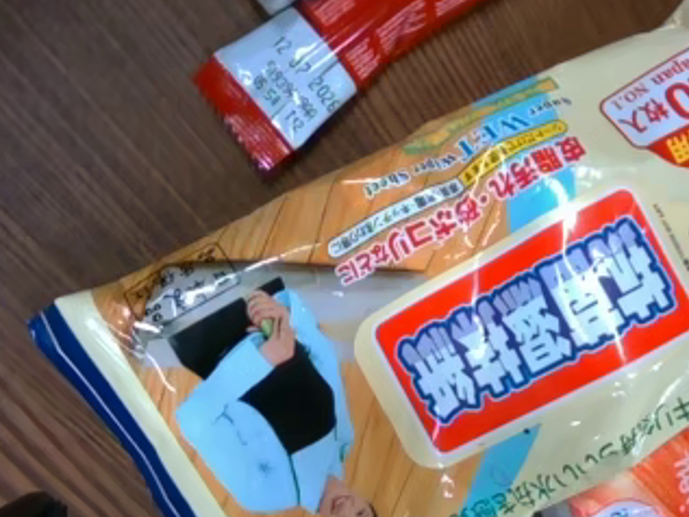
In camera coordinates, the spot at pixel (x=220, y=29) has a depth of 20.0 cm.
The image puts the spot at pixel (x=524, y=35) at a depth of 22.0 cm.
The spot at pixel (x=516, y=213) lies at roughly 19.2 cm from the camera.
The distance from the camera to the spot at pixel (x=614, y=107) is 19.5 cm.
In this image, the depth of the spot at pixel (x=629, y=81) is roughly 19.8 cm.
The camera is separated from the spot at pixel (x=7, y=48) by 18.9 cm.
